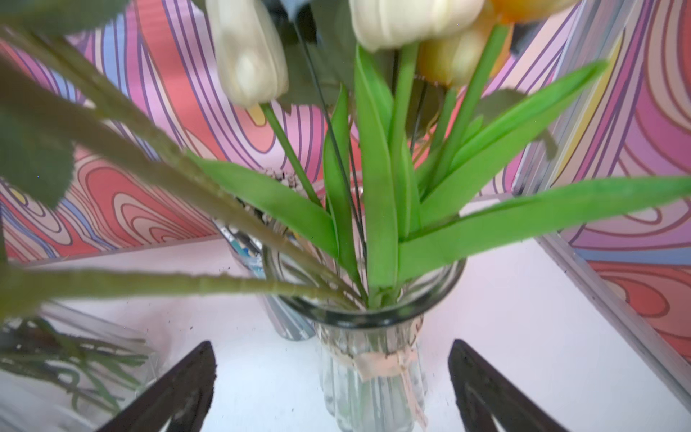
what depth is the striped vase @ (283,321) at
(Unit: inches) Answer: I'd say 11.0 in.
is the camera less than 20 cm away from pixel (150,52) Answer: no
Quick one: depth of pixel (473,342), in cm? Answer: I'd estimate 27.2 cm.
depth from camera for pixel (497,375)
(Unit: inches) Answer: Depth: 2.8 in.
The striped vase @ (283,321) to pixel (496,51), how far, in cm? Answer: Estimated: 28.3 cm.
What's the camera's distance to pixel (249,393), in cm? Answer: Pixel (249,393) sits about 27.0 cm away.
